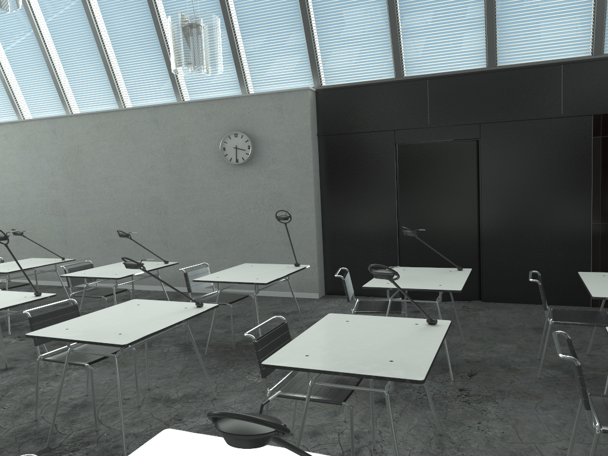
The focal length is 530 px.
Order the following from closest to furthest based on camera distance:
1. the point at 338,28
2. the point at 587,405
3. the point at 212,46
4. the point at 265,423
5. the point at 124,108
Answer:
1. the point at 265,423
2. the point at 587,405
3. the point at 212,46
4. the point at 338,28
5. the point at 124,108

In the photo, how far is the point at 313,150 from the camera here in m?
6.30

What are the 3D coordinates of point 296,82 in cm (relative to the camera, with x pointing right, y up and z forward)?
(-9, 178, 647)

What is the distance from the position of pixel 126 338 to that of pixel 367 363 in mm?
1301

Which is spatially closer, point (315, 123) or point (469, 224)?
point (469, 224)

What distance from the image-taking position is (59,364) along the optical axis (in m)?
4.38

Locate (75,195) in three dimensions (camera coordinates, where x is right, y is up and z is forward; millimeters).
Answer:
(-3352, 483, 7711)

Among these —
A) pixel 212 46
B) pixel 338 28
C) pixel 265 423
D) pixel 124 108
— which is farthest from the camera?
pixel 124 108

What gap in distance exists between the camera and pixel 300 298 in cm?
647

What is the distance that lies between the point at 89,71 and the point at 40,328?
17.1ft

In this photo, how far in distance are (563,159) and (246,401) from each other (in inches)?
161

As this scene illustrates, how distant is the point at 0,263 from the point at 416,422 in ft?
16.4

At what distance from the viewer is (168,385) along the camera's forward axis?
151 inches

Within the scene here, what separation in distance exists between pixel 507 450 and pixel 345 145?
166 inches

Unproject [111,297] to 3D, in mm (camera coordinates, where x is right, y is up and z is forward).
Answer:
(-2562, -928, 7001)

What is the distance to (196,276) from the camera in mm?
4846

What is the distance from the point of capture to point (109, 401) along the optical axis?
3.59m

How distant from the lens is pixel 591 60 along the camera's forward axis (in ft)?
17.3

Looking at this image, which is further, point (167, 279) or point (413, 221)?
point (167, 279)

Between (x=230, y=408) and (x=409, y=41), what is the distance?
4377 millimetres

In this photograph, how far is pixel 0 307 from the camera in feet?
11.9

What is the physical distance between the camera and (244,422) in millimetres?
925

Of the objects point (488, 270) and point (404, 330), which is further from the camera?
point (488, 270)
